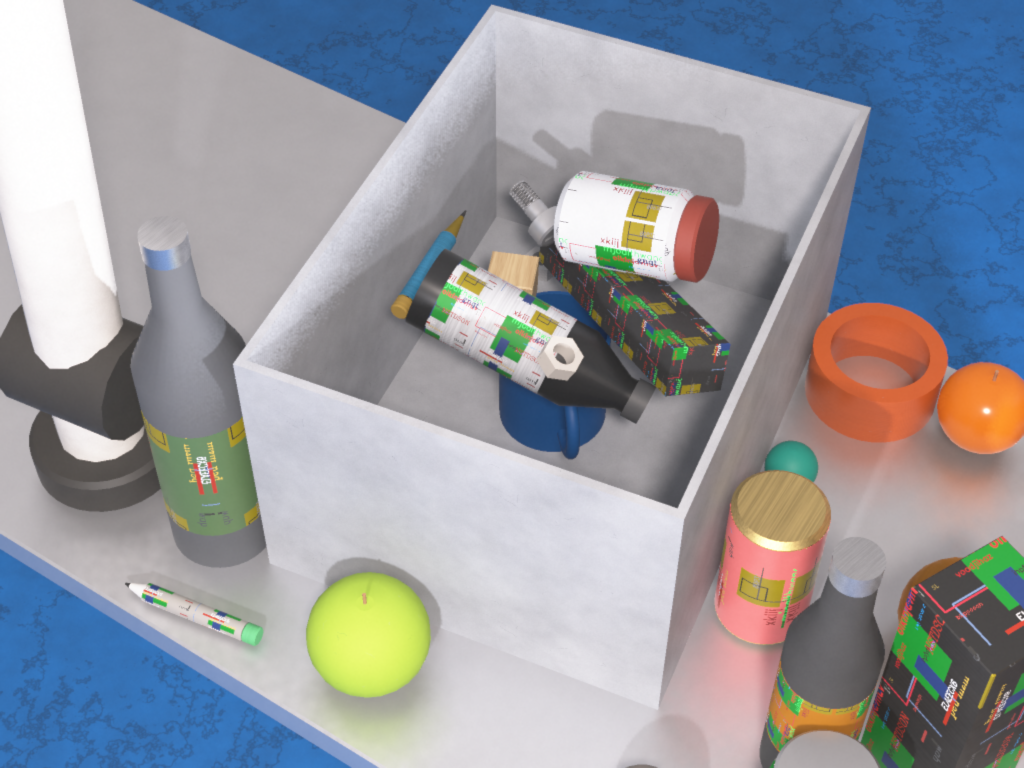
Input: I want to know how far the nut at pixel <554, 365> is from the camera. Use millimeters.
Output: about 1144 mm
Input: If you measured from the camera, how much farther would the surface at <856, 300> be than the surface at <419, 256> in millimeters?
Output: about 1042 mm
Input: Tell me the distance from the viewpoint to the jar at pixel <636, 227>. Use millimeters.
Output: about 1184 mm
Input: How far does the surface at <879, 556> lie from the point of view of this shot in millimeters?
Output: about 960 mm
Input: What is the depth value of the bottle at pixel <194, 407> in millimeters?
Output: about 1094 mm
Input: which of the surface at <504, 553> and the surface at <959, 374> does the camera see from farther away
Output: the surface at <959, 374>
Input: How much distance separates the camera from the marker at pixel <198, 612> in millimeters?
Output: about 1191 mm
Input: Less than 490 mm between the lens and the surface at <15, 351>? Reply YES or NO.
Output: NO
